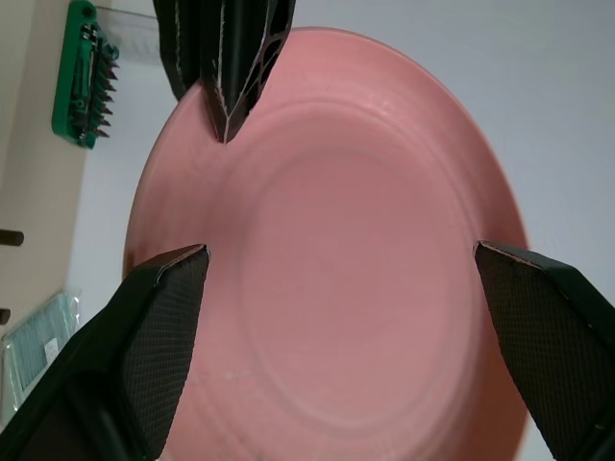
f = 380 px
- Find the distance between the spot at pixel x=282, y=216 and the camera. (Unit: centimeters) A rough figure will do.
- 15 centimeters.
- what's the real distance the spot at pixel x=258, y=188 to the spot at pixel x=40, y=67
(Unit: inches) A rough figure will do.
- 14 inches.
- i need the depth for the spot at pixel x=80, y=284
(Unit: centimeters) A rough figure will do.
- 53 centimeters.
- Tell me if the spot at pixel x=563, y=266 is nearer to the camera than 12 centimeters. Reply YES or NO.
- YES.
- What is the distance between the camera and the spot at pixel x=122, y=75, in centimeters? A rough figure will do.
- 54 centimeters.
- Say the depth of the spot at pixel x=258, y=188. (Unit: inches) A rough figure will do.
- 6 inches.
